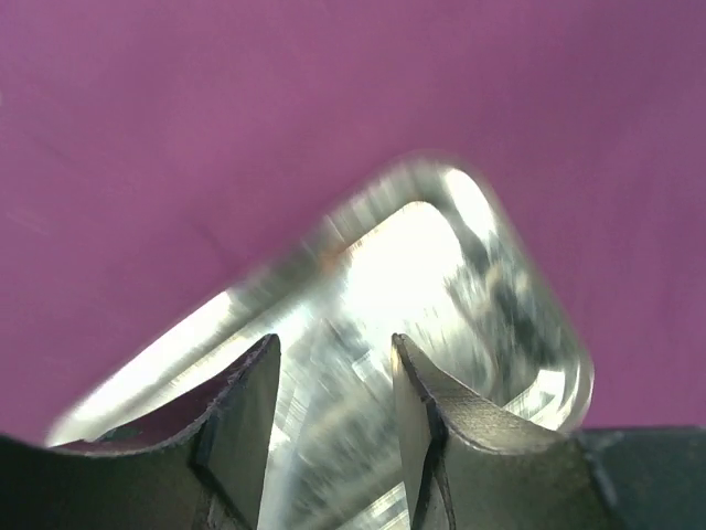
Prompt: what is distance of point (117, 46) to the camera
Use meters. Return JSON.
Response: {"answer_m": 0.168}

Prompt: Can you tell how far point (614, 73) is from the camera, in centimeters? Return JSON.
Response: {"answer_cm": 19.7}

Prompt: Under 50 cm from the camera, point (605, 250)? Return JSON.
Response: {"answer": true}

